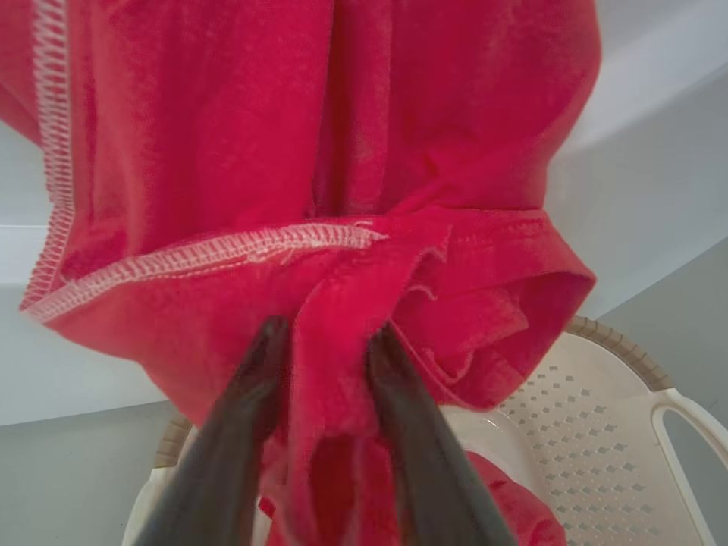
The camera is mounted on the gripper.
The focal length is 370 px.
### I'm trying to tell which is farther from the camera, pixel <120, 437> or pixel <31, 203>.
pixel <120, 437>

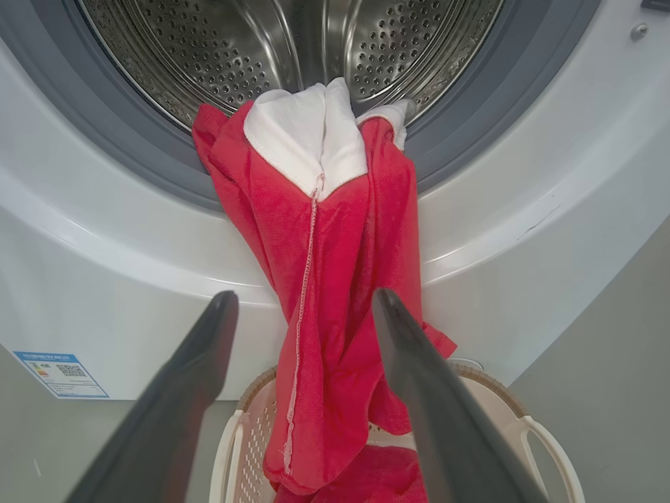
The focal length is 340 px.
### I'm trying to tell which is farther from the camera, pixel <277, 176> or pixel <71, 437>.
pixel <71, 437>

